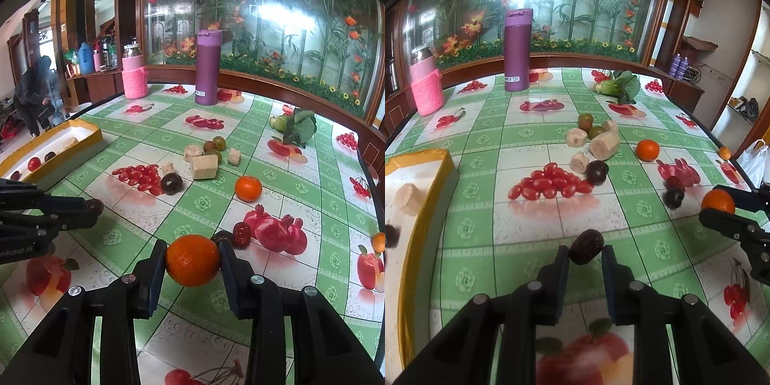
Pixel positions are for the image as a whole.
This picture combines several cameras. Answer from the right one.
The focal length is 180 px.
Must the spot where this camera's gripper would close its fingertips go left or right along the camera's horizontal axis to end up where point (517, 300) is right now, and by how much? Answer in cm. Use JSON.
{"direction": "left", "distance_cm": 3.1}

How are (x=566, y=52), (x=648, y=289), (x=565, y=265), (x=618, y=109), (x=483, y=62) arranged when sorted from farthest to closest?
(x=566, y=52) > (x=483, y=62) > (x=618, y=109) > (x=565, y=265) > (x=648, y=289)

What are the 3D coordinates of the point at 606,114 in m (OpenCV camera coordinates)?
(0.056, -0.155, 0.333)

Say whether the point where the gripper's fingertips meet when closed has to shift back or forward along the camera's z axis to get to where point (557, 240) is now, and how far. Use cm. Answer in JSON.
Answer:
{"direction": "forward", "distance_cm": 3.3}

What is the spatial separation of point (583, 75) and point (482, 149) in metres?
0.394

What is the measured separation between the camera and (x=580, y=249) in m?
0.118

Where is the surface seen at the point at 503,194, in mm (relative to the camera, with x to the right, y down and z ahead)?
(-79, 2, 185)

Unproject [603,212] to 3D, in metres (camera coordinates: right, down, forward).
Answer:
(0.027, 0.020, 0.188)

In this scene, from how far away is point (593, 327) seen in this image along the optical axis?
11.4 centimetres

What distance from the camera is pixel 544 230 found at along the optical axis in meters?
0.166

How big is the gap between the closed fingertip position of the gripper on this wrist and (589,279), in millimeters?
34

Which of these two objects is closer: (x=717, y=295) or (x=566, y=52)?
(x=717, y=295)

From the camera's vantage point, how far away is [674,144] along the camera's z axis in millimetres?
307

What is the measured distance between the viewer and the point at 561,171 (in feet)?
0.707

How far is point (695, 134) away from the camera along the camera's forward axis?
36.3cm

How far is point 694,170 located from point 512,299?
0.315 m

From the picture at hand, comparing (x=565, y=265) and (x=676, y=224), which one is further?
(x=676, y=224)

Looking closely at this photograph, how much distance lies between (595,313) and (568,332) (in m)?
0.027

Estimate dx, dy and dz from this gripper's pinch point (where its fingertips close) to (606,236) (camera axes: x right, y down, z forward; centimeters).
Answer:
(2.3, -0.1, 4.3)

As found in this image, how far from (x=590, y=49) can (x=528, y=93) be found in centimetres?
100.2

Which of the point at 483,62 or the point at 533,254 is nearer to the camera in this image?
the point at 533,254

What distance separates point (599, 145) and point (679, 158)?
0.160 metres

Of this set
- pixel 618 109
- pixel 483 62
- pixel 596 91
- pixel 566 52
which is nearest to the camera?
pixel 618 109

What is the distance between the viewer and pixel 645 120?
0.348 meters

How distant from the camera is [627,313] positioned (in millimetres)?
62

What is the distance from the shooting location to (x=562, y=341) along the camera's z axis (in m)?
0.104
